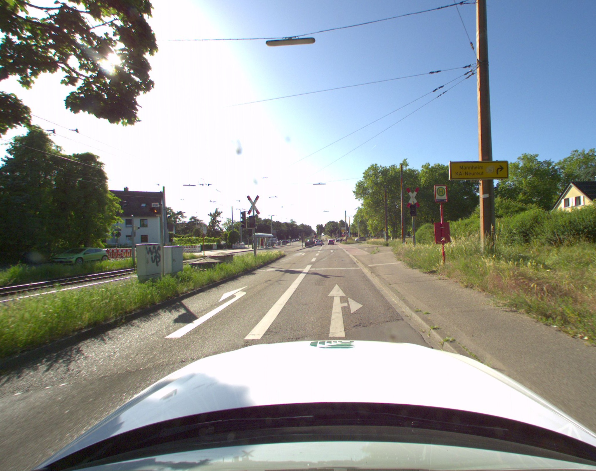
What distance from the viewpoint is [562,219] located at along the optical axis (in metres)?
10.4

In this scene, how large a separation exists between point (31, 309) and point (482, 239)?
62.8 ft

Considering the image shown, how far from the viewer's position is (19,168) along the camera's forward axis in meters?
27.8

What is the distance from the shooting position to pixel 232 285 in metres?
9.48

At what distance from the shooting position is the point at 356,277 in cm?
1018

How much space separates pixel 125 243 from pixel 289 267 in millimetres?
45369

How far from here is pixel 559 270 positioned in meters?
5.11

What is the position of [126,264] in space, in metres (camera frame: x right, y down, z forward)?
(-10.80, 1.83, 18.76)

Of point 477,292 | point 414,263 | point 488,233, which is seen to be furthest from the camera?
point 488,233

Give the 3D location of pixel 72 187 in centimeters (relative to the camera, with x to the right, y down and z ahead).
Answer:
(-2162, -461, 2921)

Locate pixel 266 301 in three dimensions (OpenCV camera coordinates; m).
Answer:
(-0.71, 1.60, 6.75)

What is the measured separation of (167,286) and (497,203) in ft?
94.8

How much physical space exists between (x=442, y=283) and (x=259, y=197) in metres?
13.0

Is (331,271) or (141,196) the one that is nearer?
(331,271)

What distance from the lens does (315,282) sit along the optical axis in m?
9.35

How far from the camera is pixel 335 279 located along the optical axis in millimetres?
9875

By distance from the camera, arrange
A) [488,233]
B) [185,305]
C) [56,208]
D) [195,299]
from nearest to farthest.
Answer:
[185,305] < [195,299] < [488,233] < [56,208]

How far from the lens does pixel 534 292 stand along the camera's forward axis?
170 inches

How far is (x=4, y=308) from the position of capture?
5.18m

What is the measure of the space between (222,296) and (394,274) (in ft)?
19.0

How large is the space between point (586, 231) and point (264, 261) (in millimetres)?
15741

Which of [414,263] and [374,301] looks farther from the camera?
[414,263]
